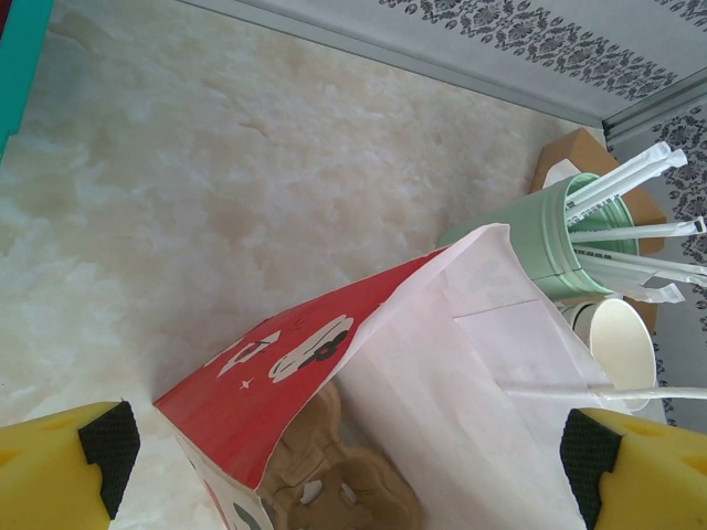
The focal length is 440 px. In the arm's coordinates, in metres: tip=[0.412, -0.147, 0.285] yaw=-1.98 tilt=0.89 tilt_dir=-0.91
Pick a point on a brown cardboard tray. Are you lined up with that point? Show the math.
Brown cardboard tray: pixel (330, 486)
Spot straight below the gripper: (262, 417)
Gap right in the picture ≈ 0.136 m
Gap up in the picture ≈ -0.063 m
Picture right, in the arm's axes = (cos(yaw), sin(yaw)) = (cos(-1.98), sin(-1.98)) = (-0.398, -0.917)
Picture up, in the arm's axes = (-sin(yaw), cos(yaw)) = (0.917, -0.398)
Move = gap right × picture right + gap up × picture up = 0.136 × (-0.398, -0.917) + (-0.063) × (0.917, -0.398) = (-0.112, -0.100) m
Goal = tip + move = (0.412, -0.147) + (-0.112, -0.100) = (0.300, -0.247) m
Length of the move = √((-0.112)² + (-0.100)²) = 0.150 m
Lined up (within 0.02 m)? 0.150 ≥ 0.02, so no
